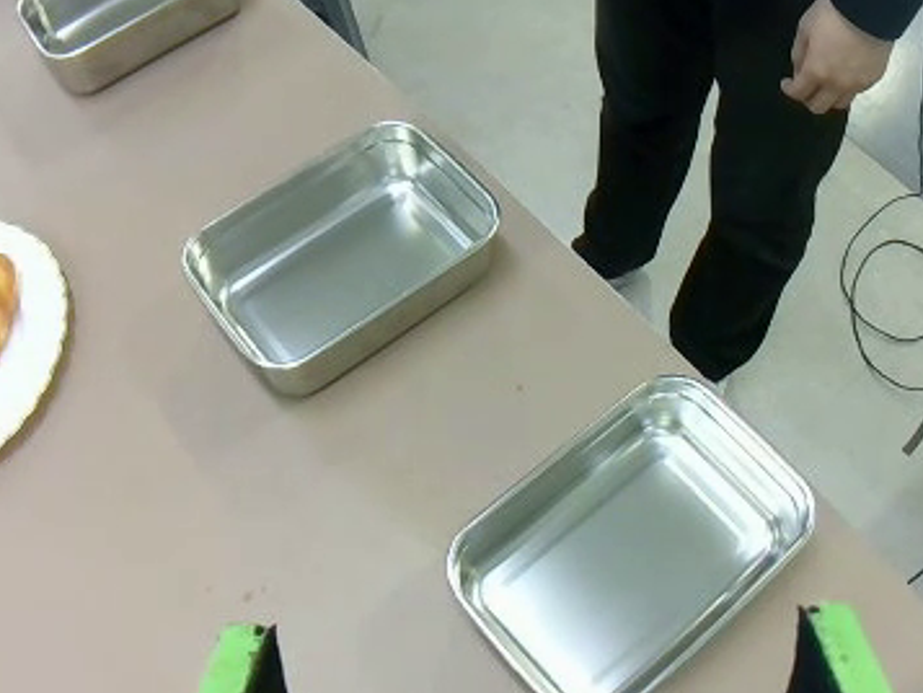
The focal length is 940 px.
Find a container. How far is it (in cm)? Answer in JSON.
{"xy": [634, 546], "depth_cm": 53.5}
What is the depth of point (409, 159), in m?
0.63
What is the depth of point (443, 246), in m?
0.63
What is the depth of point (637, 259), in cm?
160.4
